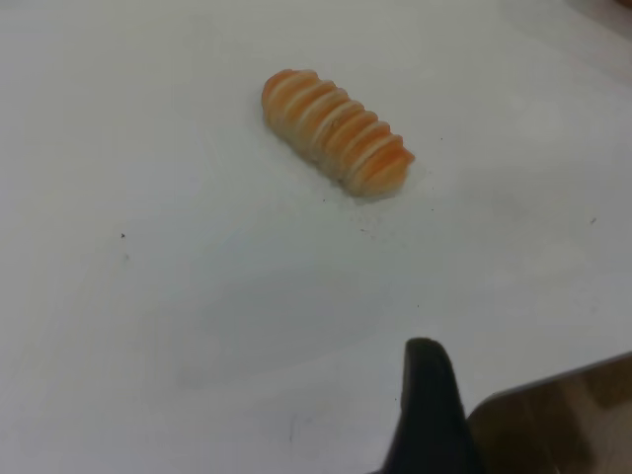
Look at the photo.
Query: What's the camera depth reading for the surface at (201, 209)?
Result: I'd estimate 44.1 cm.
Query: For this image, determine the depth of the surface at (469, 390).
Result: About 36.7 cm from the camera.
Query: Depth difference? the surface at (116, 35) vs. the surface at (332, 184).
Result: Roughly 7.0 cm.
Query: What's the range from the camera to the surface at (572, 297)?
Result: 39.7 cm, roughly.
